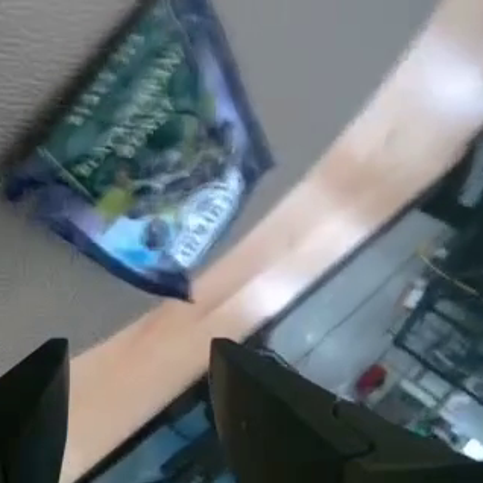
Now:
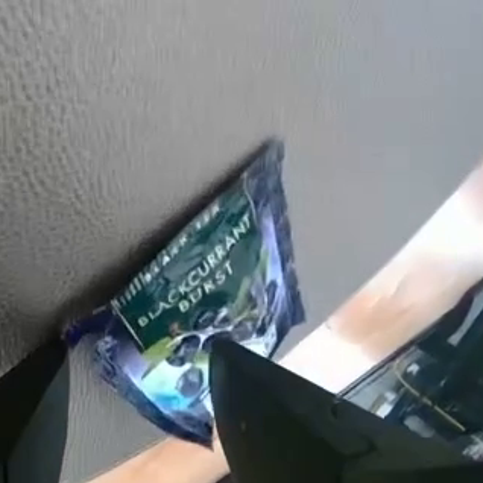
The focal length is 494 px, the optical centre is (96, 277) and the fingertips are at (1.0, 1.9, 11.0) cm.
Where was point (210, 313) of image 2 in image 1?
[161, 158]
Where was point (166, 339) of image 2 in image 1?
[117, 190]
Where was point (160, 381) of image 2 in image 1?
[122, 237]
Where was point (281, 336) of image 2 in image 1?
[251, 182]
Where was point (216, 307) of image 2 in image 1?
[166, 151]
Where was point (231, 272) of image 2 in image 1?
[173, 110]
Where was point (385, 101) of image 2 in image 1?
out of view
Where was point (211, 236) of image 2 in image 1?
[140, 70]
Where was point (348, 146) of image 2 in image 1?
out of view
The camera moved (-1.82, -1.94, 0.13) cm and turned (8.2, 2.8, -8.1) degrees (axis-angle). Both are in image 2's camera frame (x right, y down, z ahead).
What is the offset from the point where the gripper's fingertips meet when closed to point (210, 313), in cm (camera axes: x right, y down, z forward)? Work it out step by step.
Same point in image 1: (161, 158)
Lens distortion: small
Corrected for the turn = (161, 158) rotated by (-8.2, -2.8, 8.1) degrees = (146, 239)
Parallax in y = 239 - 313 = -74 px
Pixels from centre = 239 - 277 = -38 px
Depth = (focal length · move down - pixels from centre · move ahead) / parallax = (494 · (-1.94) - (-38) · 0.13) / (-74) = (-958.36 - (-4.94)) / (-74) = -953.42 / (-74) = 12.9 cm
Right of the camera = (x - centre x) · depth / focal length = (210 - 96) · 12.9 / 494 = 3.0 cm
Down from the camera = (y - centre y) · depth / focal length = (313 - 277) · 12.9 / 494 = 0.9 cm
Offset = (right, down, depth) - fingertips = (3.0, 0.9, 12.9) - (1.0, 1.9, 11.0) = (2.0, -1.0, 1.9) cm
Between the fingers? no
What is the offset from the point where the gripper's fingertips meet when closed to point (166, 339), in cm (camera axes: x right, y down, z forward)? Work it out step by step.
Same point in image 1: (117, 190)
Lens distortion: small
Corrected for the turn = (117, 190) rotated by (-8.2, -2.8, 8.1) degrees = (100, 263)
Parallax in y = 263 - 339 = -76 px
Pixels from centre = 263 - 277 = -14 px
Depth = (focal length · move down - pixels from centre · move ahead) / parallax = (494 · (-1.94) - (-14) · 0.13) / (-76) = (-958.36 - (-1.82)) / (-76) = -956.54 / (-76) = 12.6 cm
Right of the camera = (x - centre x) · depth / focal length = (166 - 96) · 12.6 / 494 = 1.8 cm
Down from the camera = (y - centre y) · depth / focal length = (339 - 277) · 12.6 / 494 = 1.6 cm
Offset = (right, down, depth) - fingertips = (1.8, 1.6, 12.6) - (1.0, 1.9, 11.0) = (0.8, -0.3, 1.6) cm
Between the fingers? no
